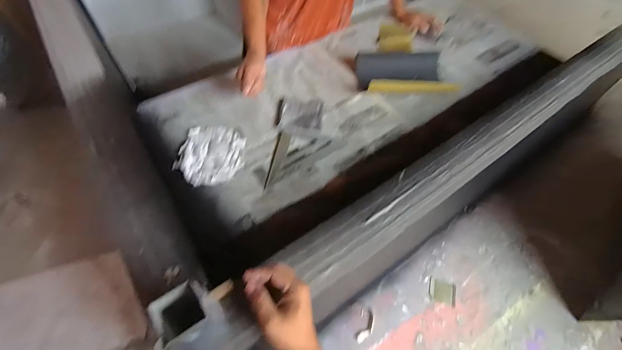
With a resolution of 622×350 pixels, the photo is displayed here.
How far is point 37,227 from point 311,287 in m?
1.570

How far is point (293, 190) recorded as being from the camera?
0.665 meters

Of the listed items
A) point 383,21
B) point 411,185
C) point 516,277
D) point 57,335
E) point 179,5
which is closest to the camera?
point 411,185

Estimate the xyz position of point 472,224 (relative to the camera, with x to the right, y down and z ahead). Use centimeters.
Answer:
(85.1, 26.0, 149.0)

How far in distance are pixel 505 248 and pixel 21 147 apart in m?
2.507

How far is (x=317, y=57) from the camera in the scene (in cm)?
93.1

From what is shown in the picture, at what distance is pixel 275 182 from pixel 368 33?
671mm

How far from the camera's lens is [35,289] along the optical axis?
1.232 m

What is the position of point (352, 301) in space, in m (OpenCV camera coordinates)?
(0.192, 0.580, 1.296)

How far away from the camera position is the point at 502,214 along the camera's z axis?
1.468 metres

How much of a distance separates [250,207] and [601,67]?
1046 millimetres

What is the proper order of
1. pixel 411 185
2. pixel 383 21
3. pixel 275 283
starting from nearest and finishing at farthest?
pixel 275 283, pixel 411 185, pixel 383 21

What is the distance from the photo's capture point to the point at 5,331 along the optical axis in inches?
45.13

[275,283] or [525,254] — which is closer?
[275,283]

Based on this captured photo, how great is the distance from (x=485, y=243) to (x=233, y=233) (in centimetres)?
138.3

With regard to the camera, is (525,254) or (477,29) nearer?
(477,29)

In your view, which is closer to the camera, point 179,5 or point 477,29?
point 477,29

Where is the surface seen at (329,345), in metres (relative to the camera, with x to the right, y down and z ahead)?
(0.076, 0.718, 1.195)

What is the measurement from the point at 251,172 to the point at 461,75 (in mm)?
728

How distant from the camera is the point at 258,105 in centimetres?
80.1

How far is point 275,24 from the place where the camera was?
2.786 feet

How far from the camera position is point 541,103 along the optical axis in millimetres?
725

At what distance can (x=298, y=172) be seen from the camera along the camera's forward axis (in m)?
0.694
